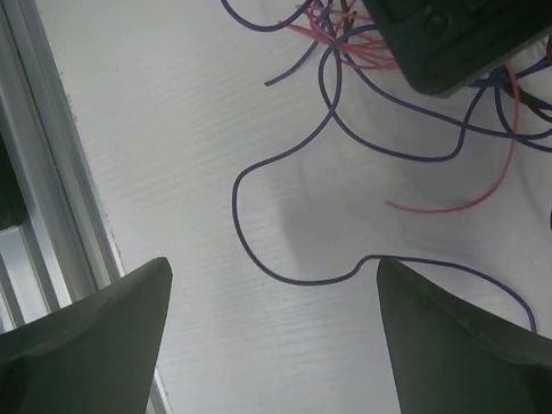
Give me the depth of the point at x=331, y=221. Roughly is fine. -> 20 cm
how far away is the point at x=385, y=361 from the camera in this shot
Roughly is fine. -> 20 cm
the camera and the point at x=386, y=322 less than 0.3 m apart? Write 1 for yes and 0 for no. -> 1
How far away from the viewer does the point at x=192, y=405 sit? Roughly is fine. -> 23 cm
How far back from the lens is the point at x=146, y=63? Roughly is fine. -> 22 cm
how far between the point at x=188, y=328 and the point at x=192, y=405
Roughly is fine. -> 4 cm
